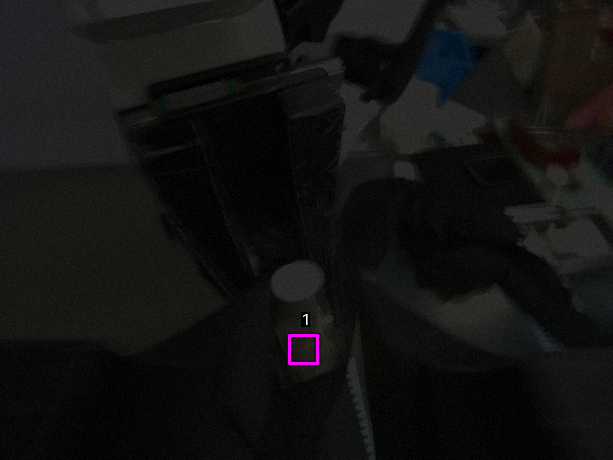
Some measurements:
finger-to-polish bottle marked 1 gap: 2.9 centimetres.
